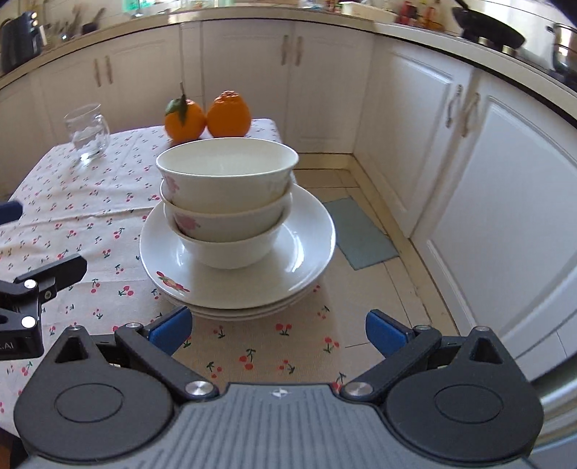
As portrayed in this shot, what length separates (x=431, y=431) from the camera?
1.40 inches

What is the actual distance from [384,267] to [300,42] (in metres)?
1.01

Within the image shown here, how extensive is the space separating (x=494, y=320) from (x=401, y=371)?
29.50 inches

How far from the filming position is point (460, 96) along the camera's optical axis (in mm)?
588

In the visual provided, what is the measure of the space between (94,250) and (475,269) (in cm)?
85.9

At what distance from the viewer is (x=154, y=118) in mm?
1074

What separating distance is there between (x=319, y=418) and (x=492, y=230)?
75.1 centimetres

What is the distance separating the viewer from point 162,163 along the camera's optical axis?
0.670 feet

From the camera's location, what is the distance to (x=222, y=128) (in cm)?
44.8

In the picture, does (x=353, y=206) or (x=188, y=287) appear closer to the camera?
(x=188, y=287)

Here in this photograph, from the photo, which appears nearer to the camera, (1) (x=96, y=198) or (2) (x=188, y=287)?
(2) (x=188, y=287)

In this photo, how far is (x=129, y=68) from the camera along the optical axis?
86.9 cm

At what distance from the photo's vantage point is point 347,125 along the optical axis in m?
1.29

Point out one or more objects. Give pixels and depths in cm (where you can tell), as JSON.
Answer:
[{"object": "cherry-print table", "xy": [89, 223], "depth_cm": 29.2}, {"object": "glass mug", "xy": [88, 131]}, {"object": "floor mat", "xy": [362, 234], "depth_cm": 112.0}]

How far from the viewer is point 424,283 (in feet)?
2.89

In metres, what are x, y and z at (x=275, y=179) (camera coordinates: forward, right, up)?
(0.194, -0.009, 0.040)

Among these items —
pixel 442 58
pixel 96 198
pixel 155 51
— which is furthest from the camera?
pixel 155 51

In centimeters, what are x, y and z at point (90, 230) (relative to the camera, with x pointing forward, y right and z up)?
(28.4, -25.8, 0.8)
